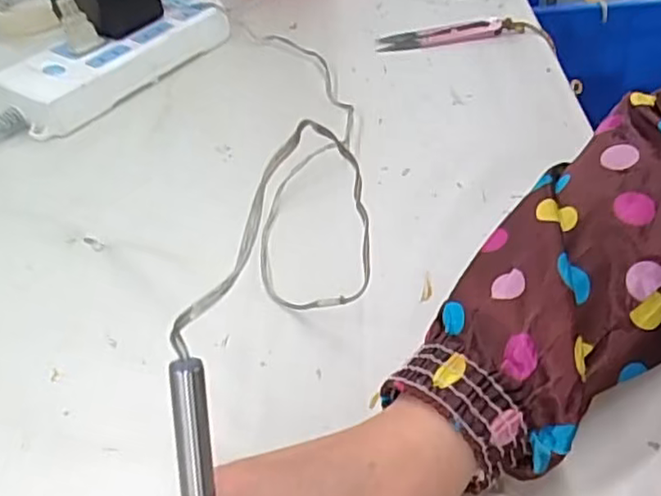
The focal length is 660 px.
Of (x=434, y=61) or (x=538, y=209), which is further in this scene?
(x=434, y=61)

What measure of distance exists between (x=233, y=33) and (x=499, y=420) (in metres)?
0.451

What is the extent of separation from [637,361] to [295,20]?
436 mm

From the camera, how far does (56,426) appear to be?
326mm

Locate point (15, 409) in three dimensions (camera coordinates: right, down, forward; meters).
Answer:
(-0.144, 0.076, 0.337)

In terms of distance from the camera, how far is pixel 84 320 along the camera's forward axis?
373mm

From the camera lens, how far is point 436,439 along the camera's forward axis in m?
0.224

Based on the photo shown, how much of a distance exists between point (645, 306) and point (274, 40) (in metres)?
0.407

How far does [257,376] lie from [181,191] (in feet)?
0.541

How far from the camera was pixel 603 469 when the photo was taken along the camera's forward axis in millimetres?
256

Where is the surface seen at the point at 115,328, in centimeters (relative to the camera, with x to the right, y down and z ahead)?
(-10.8, 4.2, 36.4)

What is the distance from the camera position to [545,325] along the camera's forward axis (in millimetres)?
238

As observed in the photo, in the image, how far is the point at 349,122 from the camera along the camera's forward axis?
46.7 cm

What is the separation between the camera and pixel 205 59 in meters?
0.563

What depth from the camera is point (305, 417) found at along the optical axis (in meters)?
0.309

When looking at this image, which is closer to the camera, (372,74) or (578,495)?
(578,495)

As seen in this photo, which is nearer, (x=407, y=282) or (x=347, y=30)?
(x=407, y=282)

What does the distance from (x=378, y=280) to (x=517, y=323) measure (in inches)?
4.90

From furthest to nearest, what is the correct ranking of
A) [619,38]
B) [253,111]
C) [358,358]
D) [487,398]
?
[619,38]
[253,111]
[358,358]
[487,398]

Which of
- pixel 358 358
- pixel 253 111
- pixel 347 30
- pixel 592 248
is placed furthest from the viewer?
pixel 347 30

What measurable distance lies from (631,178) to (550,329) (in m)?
0.087

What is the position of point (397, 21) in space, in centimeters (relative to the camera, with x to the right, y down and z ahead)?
(5.9, -19.1, 55.4)

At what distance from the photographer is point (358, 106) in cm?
48.1
